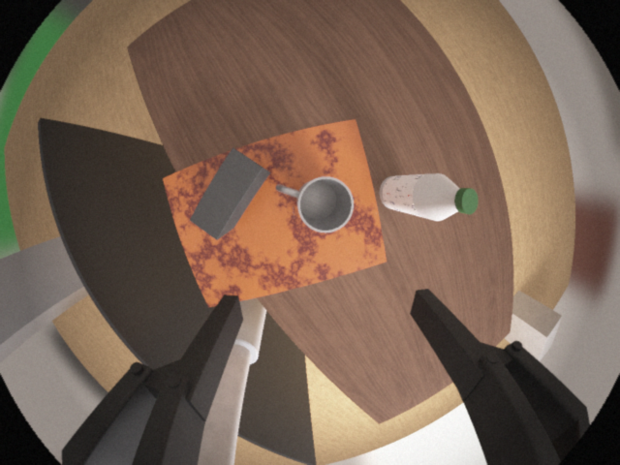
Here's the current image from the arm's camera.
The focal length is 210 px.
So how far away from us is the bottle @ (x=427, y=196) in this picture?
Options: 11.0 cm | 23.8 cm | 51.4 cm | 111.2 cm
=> 23.8 cm
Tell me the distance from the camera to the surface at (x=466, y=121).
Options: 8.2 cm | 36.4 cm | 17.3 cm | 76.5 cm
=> 36.4 cm
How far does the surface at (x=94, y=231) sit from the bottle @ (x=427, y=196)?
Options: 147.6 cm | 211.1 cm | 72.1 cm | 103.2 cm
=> 72.1 cm
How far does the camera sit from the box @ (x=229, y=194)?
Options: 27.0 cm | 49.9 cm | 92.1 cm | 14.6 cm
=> 27.0 cm
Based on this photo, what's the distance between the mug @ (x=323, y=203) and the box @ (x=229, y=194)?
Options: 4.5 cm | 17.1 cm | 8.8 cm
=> 17.1 cm
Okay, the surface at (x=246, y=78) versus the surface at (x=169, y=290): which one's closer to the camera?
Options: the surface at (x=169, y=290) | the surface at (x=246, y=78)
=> the surface at (x=246, y=78)
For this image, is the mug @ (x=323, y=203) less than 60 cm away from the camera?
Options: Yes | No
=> Yes
